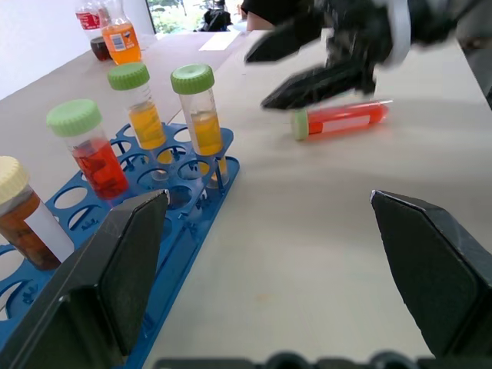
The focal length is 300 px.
[request] If the ribbed cream cap near <14, 178> is ranked as more distant from the camera than the red test tube, is that ranking wrong or correct?
[reply] wrong
[request] If a bug swapped left and right in a detector, which object would it wrongly call the right one, the ribbed cream cap near <14, 178> or the red test tube?
[reply] the ribbed cream cap
[request] Suppose a bug flipped the camera feed horizontally. Would the red test tube then show up to the right or left of the ribbed cream cap near <14, 178>?
[reply] left
[request] If this picture were rotated 90 degrees clockwise, which of the red test tube or the ribbed cream cap near <14, 178> would be further left?
[reply] the ribbed cream cap
